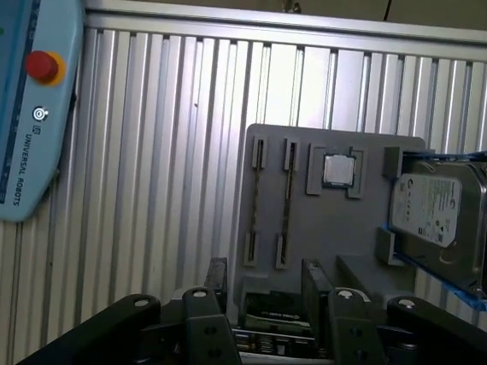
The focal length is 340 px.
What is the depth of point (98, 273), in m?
0.407
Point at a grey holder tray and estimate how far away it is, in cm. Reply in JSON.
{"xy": [343, 232], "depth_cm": 39.0}
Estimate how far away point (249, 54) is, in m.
0.397
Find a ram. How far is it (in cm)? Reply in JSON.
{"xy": [288, 211], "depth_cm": 38.7}
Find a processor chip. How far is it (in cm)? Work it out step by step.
Pixel: (339, 170)
Edges: (336, 185), (340, 155)
Size in pixels = sqrt((340 - 336)**2 + (185 - 155)**2) = 30 px
Real size ~ 3.4 cm
Distance from the camera = focal length * real size / size in pixels = 340 * 3.4 / 30 = 38.5 cm
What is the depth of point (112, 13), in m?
0.399
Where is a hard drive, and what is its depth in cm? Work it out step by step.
Pixel: (436, 210)
Edges: (442, 278), (455, 160)
Size in pixels = sqrt((455 - 442)**2 + (278 - 160)**2) = 119 px
Real size ~ 10.0 cm
Distance from the camera = focal length * real size / size in pixels = 340 * 10.0 / 119 = 28.6 cm
